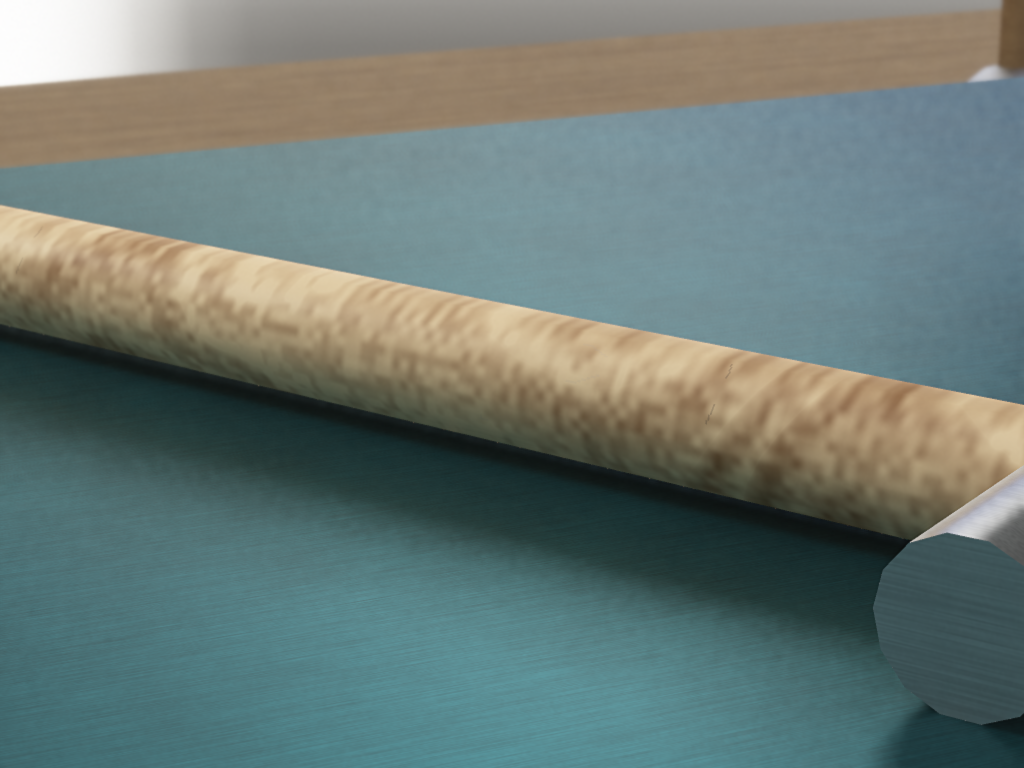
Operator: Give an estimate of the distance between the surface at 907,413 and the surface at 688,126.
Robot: 13 inches
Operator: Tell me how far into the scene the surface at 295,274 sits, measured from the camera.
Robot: 17 inches
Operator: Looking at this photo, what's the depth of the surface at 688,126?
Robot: 27 inches
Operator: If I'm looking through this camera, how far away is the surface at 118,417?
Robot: 17 inches
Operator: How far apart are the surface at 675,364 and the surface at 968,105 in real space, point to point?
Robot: 14 inches
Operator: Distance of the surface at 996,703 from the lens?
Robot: 12 inches
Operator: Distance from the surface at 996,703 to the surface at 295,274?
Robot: 7 inches
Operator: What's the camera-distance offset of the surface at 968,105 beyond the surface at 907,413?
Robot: 14 inches
